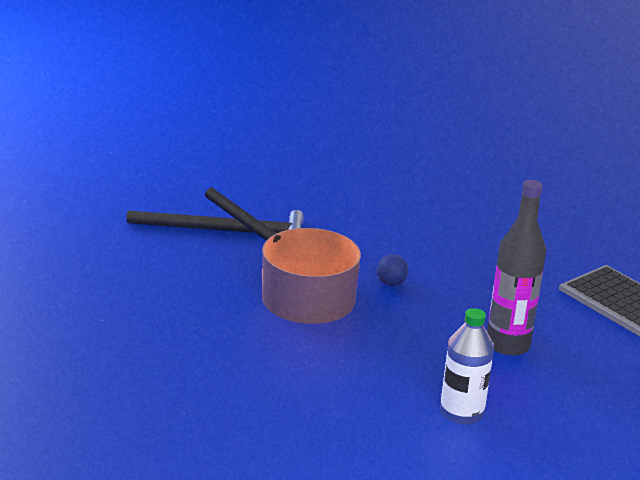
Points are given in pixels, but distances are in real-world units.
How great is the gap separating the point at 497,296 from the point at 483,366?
218 mm

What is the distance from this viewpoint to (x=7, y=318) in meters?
2.182

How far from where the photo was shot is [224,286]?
2.314 metres

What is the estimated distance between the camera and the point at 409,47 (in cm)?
342.4

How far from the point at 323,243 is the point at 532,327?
1.338 ft

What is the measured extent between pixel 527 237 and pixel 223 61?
1379 millimetres

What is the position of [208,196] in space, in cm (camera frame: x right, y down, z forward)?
(-20.2, -7.9, 236.6)

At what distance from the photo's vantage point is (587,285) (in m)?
2.361

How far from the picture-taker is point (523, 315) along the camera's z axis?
84.27 inches

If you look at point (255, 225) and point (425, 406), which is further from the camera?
point (255, 225)

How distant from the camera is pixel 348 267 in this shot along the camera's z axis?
231.5 centimetres

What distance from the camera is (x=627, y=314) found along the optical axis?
7.497 feet

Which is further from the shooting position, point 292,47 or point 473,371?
point 292,47

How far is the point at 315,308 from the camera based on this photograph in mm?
2209

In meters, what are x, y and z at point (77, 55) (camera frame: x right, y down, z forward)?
(-0.602, -0.458, 3.234)

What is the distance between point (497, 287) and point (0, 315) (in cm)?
83.1
